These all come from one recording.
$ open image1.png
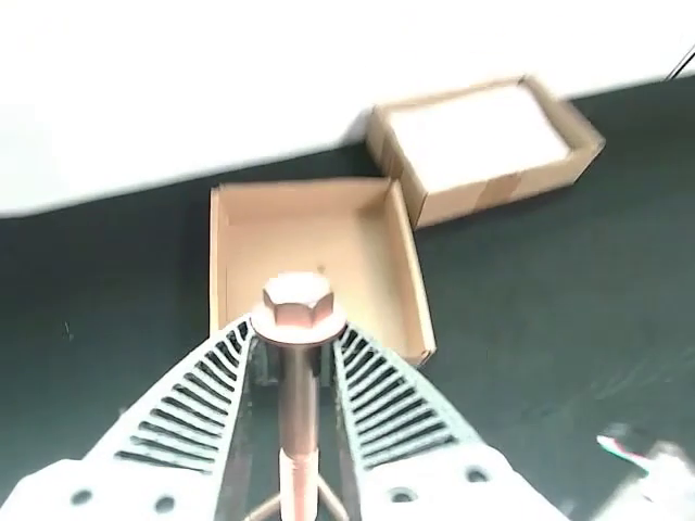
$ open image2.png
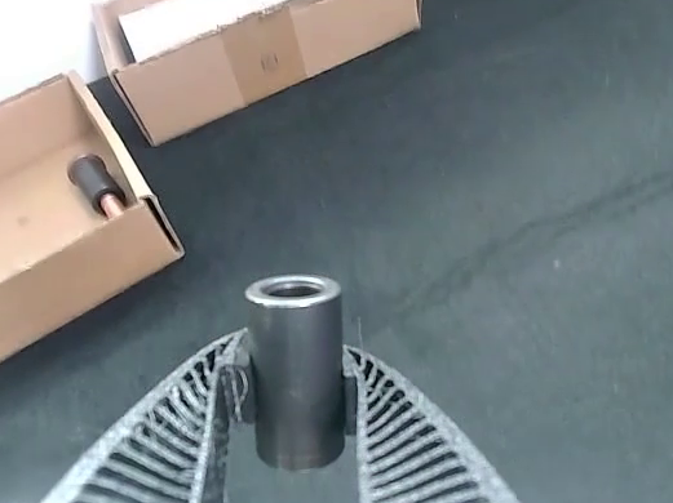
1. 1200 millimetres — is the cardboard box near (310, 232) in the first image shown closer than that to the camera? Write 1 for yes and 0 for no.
1
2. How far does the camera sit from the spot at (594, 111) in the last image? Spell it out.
two hundred ninety-seven millimetres
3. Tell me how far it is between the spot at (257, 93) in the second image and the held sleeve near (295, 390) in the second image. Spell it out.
two hundred seventy-five millimetres
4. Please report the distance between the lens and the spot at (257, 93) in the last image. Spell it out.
three hundred sixty millimetres
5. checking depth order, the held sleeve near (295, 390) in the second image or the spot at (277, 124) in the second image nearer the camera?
the held sleeve near (295, 390) in the second image
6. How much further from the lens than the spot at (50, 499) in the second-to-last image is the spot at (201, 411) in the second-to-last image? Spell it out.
twenty-three millimetres
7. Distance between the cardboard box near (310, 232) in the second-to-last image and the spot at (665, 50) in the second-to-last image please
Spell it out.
five hundred sixty-seven millimetres
